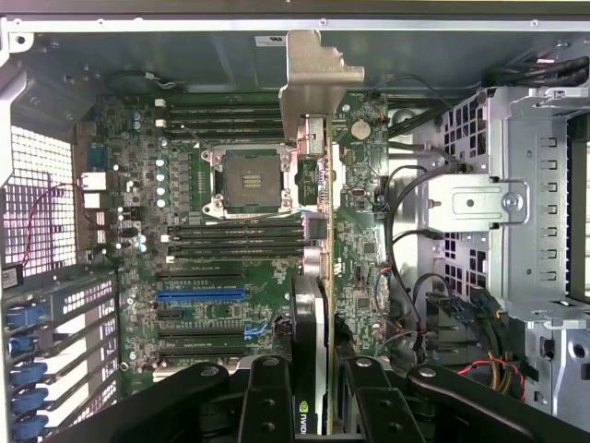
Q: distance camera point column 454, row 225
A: Around 30.5cm
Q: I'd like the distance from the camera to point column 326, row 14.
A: Around 22.6cm
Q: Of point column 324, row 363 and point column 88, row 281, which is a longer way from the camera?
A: Point column 88, row 281
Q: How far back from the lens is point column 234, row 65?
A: Around 30.7cm
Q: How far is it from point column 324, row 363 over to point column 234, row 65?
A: Around 26.4cm
